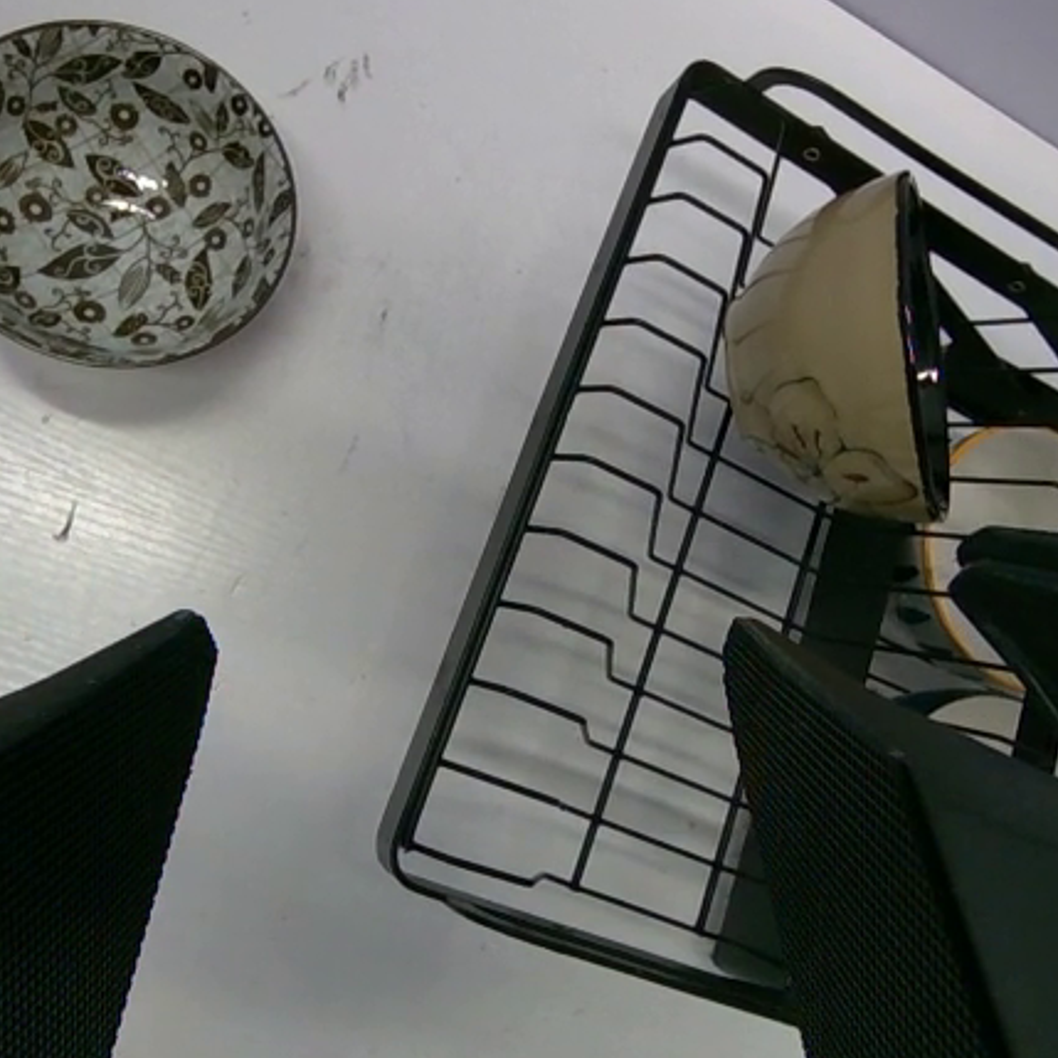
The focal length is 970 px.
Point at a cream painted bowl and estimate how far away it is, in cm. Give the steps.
Location: (832, 329)
Opposite edges: (819, 211), (847, 508)
Size in pixels = √((847 − 819)² + (508 − 211)²) = 298 px
Physical size ≈ 9.1 cm
Distance = focal length × physical size ÷ size in pixels = 970 × 9.1 ÷ 298 = 29.6 cm
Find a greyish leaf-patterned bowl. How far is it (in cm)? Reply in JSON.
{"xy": [102, 198], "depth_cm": 35.3}
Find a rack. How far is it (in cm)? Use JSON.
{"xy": [568, 810], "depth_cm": 39.3}
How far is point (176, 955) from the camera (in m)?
0.341
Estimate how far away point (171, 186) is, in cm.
35.8
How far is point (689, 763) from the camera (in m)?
0.415
